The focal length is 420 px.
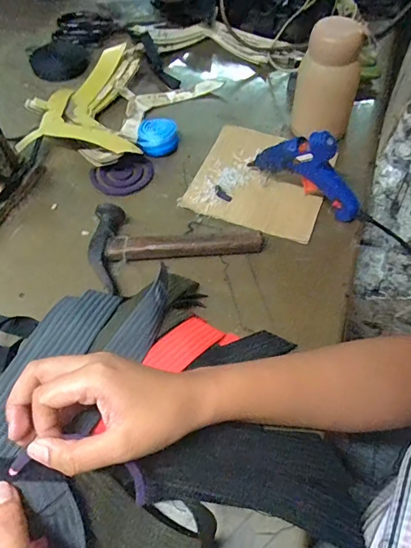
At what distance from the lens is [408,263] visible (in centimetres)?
51.2

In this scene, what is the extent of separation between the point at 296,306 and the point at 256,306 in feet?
0.133

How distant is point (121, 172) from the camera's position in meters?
0.531

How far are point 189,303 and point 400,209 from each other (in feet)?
0.972

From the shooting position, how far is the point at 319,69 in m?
0.481

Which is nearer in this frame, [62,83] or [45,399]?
[45,399]

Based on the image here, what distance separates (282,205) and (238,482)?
30.7 cm

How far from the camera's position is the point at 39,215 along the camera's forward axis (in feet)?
1.661

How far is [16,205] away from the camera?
50.8 centimetres

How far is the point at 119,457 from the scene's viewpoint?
0.256 metres

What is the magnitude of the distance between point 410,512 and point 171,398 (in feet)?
0.506

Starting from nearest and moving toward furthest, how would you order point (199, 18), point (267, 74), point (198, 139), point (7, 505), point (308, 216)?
point (7, 505), point (308, 216), point (198, 139), point (267, 74), point (199, 18)

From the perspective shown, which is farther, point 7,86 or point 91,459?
point 7,86

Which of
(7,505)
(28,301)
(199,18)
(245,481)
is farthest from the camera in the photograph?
(199,18)

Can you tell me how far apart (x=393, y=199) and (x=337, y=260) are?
0.140 m

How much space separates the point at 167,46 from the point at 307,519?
0.684 metres

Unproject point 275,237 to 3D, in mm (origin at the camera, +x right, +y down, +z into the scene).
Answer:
(79, -41, 469)

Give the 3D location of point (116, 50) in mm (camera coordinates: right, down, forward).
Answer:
(-133, -333, 624)

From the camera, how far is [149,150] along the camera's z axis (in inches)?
21.25

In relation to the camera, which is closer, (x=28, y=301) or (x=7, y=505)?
(x=7, y=505)

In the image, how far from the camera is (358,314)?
2.159 feet

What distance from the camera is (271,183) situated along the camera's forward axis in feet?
1.679

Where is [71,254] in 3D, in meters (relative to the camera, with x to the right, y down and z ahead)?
(-0.151, -0.022, 0.473)
